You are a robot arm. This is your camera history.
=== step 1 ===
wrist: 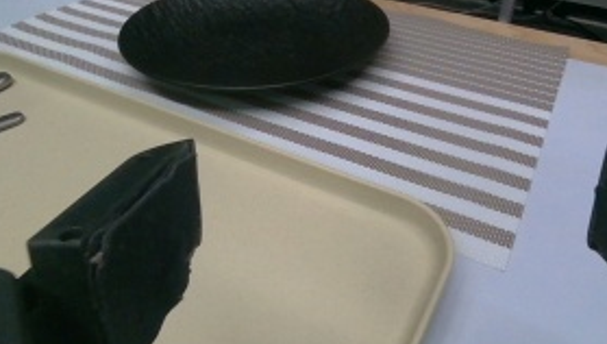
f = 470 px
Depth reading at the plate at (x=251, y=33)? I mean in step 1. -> Approximately 39 cm.
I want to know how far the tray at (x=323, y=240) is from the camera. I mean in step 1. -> Approximately 23 cm.
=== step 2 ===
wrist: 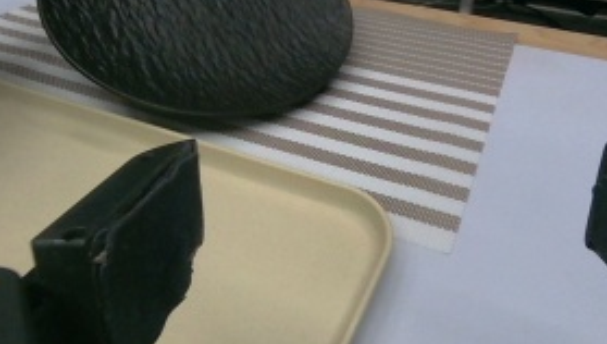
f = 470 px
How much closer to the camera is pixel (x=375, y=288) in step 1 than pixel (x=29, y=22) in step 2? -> 24 cm.
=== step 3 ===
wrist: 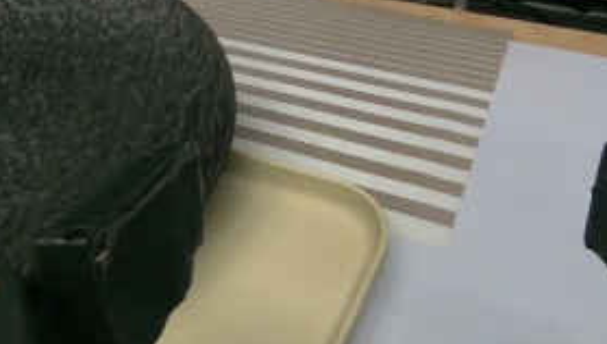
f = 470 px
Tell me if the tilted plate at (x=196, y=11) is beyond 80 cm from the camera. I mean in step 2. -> No.
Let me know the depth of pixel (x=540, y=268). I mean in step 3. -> Approximately 21 cm.
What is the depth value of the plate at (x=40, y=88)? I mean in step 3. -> Approximately 27 cm.
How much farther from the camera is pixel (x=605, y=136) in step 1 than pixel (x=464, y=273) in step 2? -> 7 cm.
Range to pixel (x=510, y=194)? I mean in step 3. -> Approximately 24 cm.
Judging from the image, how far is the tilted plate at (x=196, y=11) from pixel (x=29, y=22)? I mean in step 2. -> Approximately 20 cm.
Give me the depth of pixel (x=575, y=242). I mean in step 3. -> Approximately 22 cm.
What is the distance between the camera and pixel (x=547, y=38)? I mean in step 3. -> Approximately 41 cm.
